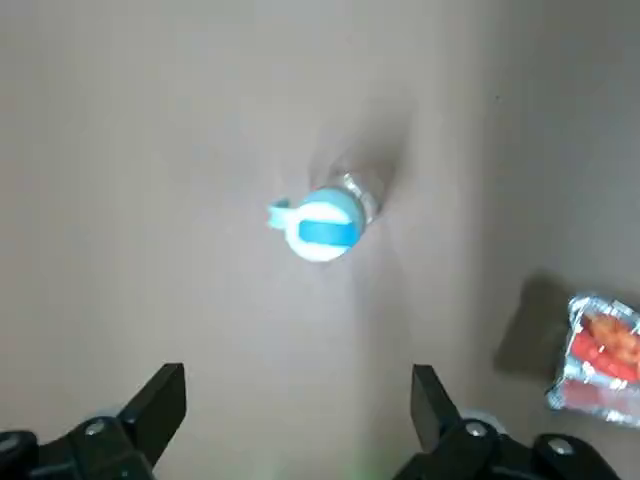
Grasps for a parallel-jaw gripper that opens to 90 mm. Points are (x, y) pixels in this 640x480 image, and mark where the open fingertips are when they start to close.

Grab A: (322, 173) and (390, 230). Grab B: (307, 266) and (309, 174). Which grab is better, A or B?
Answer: B

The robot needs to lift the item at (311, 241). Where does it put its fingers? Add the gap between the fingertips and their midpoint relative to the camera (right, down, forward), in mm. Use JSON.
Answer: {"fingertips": [[296, 191], [359, 252]], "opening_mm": 83, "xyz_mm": [6, -22, 370]}

